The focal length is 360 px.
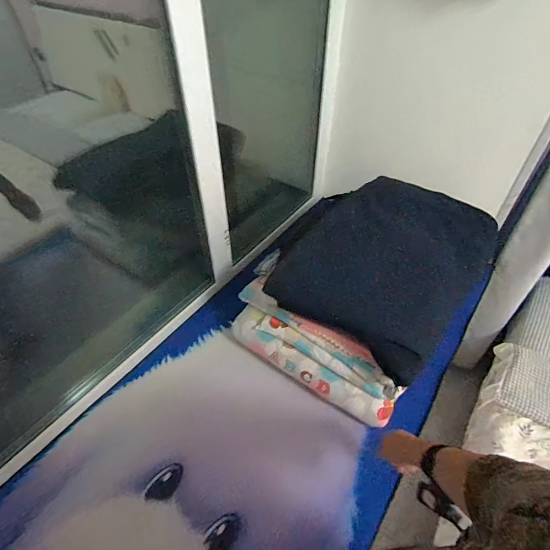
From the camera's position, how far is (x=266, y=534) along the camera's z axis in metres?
0.782

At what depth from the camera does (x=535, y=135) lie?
1.080 meters

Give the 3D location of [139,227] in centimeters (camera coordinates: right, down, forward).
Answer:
(-46.0, -16.0, 120.6)

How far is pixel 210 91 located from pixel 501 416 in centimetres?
119.3

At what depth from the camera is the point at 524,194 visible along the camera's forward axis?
112.3 centimetres

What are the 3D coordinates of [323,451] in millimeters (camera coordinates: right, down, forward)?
(126, 463, 929)

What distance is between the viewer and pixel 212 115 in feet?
2.847

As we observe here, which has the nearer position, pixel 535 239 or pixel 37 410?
pixel 37 410

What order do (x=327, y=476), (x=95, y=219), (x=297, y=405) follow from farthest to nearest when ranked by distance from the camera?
(x=95, y=219) > (x=297, y=405) > (x=327, y=476)

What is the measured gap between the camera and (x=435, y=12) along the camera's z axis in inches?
43.62

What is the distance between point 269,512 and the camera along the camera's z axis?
81.8 cm

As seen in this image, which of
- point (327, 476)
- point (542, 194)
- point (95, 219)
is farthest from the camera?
point (95, 219)

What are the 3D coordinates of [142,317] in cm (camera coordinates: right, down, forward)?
(-43.6, 14.1, 117.1)

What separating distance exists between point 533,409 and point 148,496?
1.097 meters

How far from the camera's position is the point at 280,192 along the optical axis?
1.684 metres

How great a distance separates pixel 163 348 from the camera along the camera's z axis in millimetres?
1110

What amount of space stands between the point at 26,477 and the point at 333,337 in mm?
797

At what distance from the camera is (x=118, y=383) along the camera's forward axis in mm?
1033

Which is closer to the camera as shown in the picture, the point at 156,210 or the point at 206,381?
the point at 206,381

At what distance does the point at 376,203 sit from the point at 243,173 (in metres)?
0.854

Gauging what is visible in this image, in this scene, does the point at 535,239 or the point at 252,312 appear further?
the point at 535,239

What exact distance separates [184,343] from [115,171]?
61.0 cm

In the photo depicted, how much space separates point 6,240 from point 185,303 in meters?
0.750
